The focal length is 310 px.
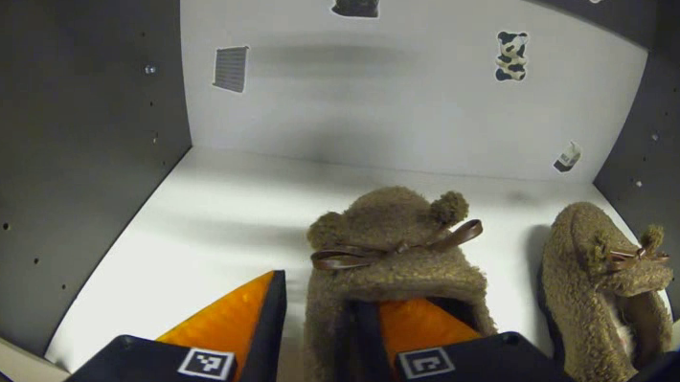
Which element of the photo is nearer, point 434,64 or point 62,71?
point 62,71

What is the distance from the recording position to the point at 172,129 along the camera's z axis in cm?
22.0

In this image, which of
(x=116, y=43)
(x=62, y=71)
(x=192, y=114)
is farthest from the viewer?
(x=192, y=114)

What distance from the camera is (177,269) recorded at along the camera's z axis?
15.4 cm

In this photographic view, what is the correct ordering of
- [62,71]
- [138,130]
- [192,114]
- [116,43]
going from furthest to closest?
[192,114], [138,130], [116,43], [62,71]

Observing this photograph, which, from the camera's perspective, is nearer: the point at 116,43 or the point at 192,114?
the point at 116,43

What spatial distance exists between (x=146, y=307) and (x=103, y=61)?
151 millimetres

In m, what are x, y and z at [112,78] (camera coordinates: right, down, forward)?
(-0.129, -0.065, 0.128)

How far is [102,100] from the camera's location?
12.4 centimetres

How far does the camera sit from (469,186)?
0.917 feet

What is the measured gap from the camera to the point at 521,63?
0.222m

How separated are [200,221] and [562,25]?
35.4cm

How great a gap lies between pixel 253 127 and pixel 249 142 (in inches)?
0.66

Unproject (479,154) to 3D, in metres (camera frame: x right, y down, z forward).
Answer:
(0.148, -0.038, 0.301)

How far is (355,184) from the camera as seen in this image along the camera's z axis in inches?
9.90

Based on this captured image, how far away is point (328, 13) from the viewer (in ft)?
0.648

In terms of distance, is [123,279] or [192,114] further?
[192,114]

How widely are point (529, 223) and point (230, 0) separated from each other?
327 millimetres

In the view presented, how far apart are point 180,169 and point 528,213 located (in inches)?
12.01

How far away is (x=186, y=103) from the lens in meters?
0.249

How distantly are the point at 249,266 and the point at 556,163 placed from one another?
0.352m

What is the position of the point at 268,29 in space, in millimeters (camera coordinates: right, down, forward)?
(-56, -144, 206)

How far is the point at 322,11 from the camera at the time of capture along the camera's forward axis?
19.6cm
